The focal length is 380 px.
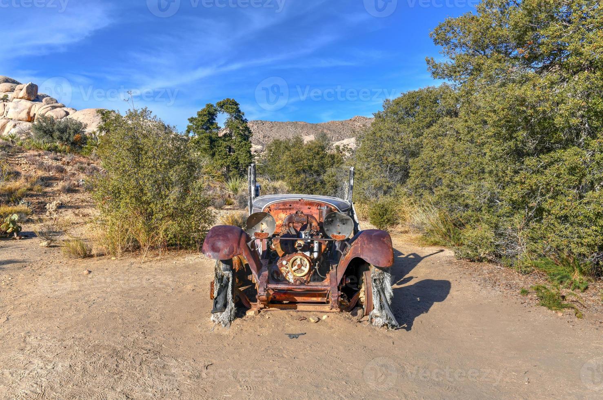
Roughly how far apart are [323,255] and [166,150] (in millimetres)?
4995

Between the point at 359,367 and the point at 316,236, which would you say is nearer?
the point at 359,367

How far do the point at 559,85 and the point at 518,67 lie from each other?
2.44m

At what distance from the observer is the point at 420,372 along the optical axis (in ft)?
12.8

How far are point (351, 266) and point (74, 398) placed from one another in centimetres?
381

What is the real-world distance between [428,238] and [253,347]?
24.8ft

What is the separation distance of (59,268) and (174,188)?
2736 mm

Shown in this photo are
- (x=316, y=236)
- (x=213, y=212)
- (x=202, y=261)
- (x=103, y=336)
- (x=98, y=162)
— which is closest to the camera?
(x=103, y=336)

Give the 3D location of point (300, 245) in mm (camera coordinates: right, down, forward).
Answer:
(-9, 645, 5344)

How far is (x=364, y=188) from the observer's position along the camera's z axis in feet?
53.1

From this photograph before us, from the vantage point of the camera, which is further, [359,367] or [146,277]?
[146,277]

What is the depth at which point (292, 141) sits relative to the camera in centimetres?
2839

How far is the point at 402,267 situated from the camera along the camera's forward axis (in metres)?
8.40

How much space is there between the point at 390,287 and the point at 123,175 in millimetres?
6356

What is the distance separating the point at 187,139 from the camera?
9359 millimetres

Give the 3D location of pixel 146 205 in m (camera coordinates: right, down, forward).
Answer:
(-3.45, 0.13, 8.45)

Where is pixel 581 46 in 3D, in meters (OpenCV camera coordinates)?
(4.59, -2.52, 6.23)

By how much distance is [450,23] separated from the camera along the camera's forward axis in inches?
476

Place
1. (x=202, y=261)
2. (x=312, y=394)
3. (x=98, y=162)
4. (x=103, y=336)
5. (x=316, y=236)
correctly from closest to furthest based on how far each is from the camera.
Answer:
(x=312, y=394), (x=103, y=336), (x=316, y=236), (x=202, y=261), (x=98, y=162)

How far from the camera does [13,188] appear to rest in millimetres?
14102

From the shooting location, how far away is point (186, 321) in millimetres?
5066

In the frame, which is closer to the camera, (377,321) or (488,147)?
(377,321)

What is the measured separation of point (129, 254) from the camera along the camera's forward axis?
838 cm
